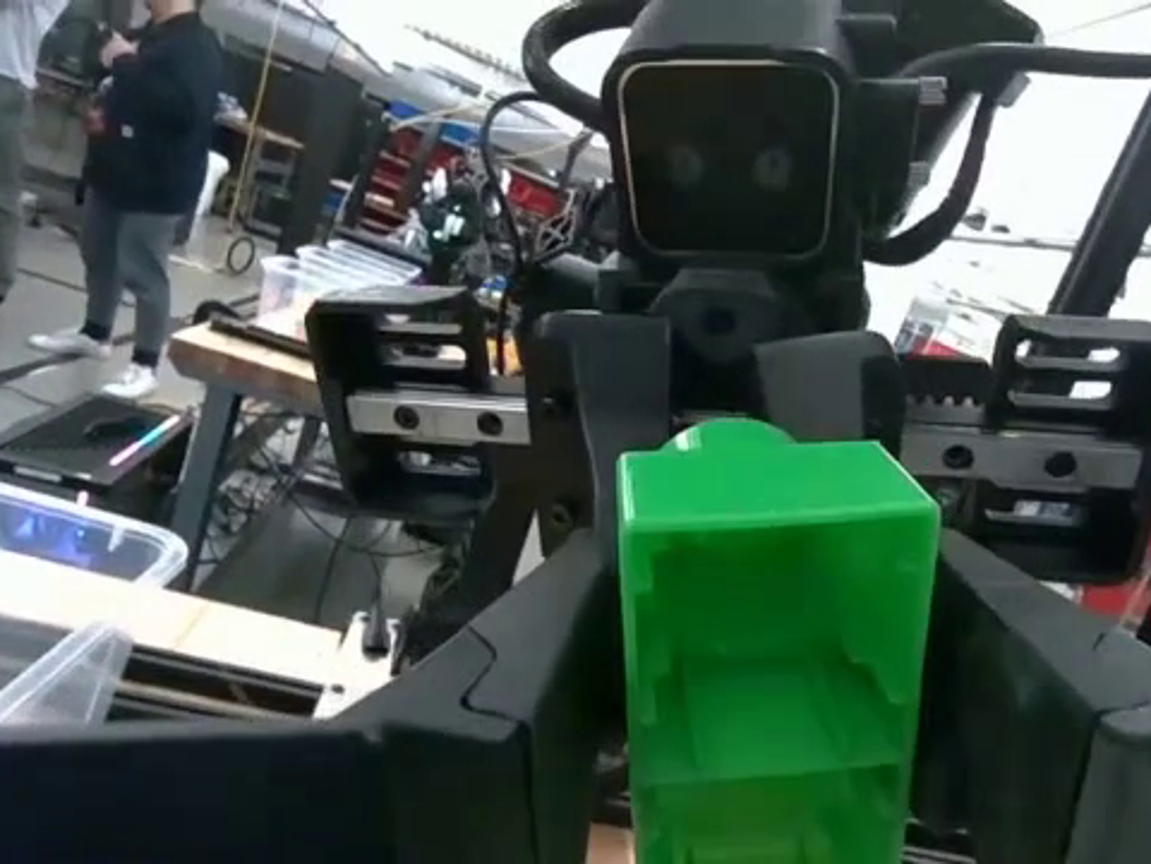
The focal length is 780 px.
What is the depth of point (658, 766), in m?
0.081
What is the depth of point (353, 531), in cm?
243.3
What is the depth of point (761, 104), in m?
0.151
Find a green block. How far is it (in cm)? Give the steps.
Position in the image: (775, 529)
Opposite edges: (624, 642), (924, 642)
Size in pixels = 924 - 624 = 300 px
Actual size ≈ 3.1 cm
Depth = focal length * actual size / size in pixels = 780 * 3.1 / 300 = 8.1 cm
